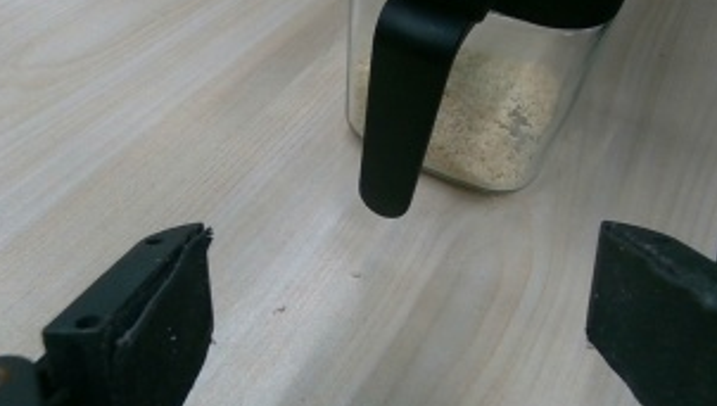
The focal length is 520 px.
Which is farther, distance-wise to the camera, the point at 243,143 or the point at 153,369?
the point at 243,143

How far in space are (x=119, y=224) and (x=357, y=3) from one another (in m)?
0.100

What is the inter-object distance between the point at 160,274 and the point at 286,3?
0.196 meters

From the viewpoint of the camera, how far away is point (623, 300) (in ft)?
0.280

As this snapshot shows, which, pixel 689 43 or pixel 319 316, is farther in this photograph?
pixel 689 43

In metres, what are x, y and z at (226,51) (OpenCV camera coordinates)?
(-0.056, -0.064, 0.220)

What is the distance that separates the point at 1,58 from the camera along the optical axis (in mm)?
211

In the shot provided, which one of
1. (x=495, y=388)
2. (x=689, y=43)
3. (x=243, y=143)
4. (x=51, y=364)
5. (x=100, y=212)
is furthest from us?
(x=689, y=43)

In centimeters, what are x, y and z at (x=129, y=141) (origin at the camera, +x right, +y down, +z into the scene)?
(-8.2, -2.2, 18.6)

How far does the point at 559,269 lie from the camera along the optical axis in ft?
0.526

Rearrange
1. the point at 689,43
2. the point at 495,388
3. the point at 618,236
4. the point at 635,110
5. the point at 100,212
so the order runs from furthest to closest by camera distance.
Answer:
the point at 689,43 > the point at 635,110 > the point at 100,212 > the point at 495,388 > the point at 618,236

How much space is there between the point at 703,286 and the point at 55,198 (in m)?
0.178

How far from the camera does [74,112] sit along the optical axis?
0.193 meters

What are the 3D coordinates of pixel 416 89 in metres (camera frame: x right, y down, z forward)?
(0.013, -0.026, 0.117)

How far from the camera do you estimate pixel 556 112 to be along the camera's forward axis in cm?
15.1

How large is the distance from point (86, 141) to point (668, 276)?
183 millimetres

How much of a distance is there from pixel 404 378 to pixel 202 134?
11.3 cm

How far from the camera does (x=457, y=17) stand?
11.1cm

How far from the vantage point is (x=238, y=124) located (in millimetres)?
193

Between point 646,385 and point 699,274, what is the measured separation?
20 mm

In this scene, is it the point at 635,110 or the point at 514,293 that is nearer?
the point at 514,293

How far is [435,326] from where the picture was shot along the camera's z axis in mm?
147

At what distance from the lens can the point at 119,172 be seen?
177 mm
